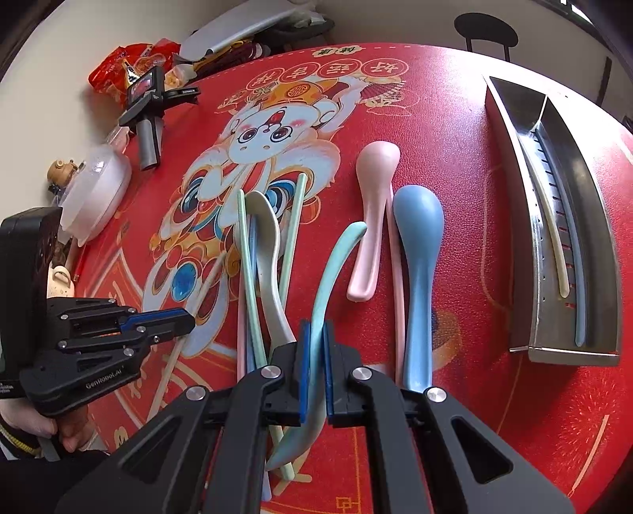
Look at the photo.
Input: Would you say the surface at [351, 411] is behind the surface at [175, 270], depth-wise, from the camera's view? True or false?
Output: False.
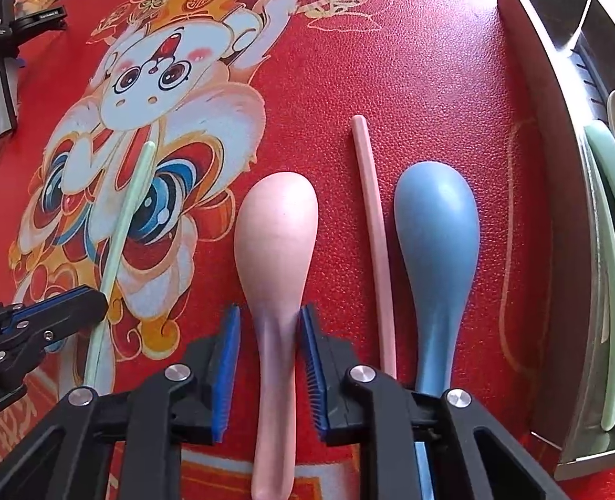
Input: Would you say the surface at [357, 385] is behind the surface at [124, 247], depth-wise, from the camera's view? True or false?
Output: False.
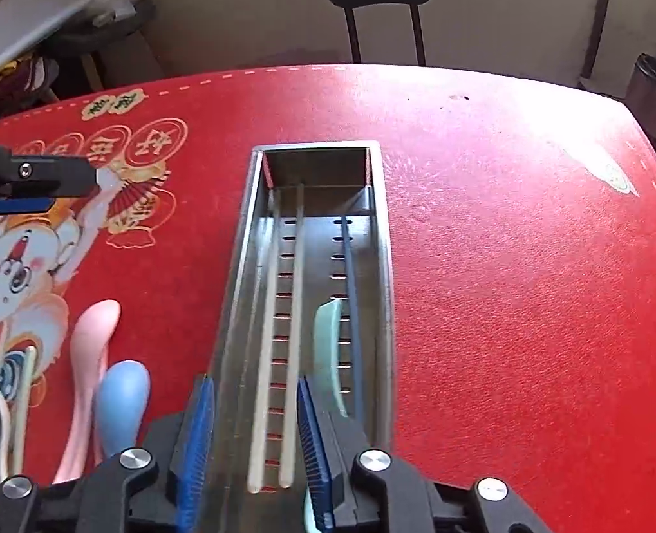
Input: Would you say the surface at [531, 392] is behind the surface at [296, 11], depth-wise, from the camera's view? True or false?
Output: False.
